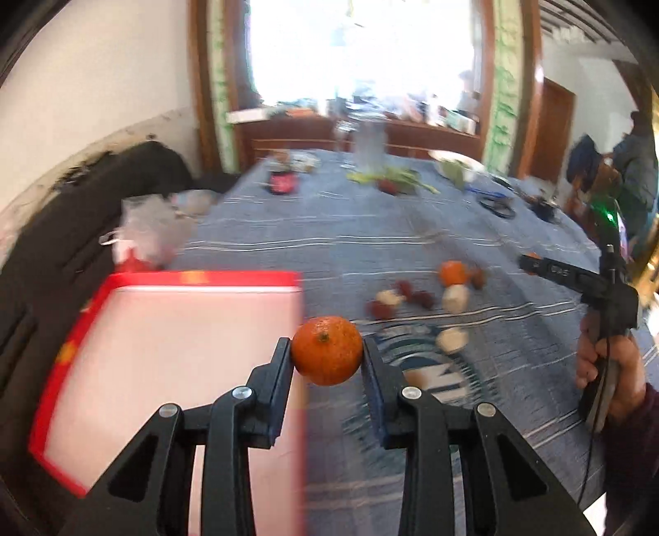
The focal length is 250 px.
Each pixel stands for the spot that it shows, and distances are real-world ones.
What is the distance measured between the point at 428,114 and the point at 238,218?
97.5 cm

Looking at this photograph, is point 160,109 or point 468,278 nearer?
point 468,278

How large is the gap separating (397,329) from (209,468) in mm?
228

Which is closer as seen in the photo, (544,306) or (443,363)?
(443,363)

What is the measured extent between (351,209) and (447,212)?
0.619ft

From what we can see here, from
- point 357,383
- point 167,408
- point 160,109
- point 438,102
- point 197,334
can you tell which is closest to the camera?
point 167,408

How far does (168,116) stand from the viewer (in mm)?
1093

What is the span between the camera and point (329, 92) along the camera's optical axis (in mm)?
1001

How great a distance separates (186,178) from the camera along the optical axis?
3.705 feet

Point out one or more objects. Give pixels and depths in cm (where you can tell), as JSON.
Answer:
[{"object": "red box", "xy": [73, 330]}, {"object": "tangerine", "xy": [327, 349], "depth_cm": 9.9}]

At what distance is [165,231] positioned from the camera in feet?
2.130

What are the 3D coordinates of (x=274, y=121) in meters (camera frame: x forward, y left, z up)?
(1.026, 0.246, 0.745)

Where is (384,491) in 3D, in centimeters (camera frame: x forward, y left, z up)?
(13.2, -4.2, -15.3)

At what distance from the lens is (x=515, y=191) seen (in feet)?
1.837

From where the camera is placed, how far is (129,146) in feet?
2.814

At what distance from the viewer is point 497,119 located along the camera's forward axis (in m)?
0.849

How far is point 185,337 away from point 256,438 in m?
0.204

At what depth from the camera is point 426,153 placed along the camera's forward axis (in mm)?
952
